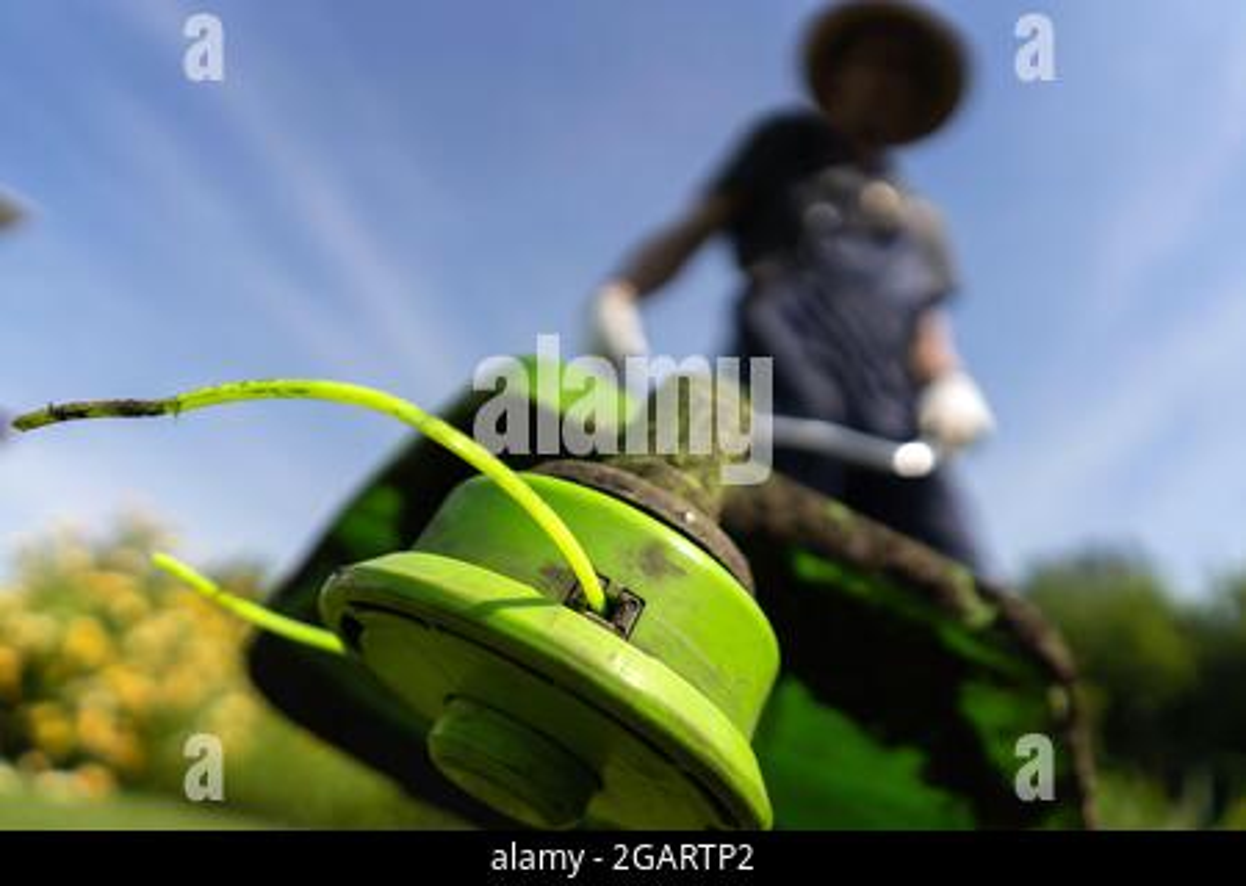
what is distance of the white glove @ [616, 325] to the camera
Maybe 313.8 cm.
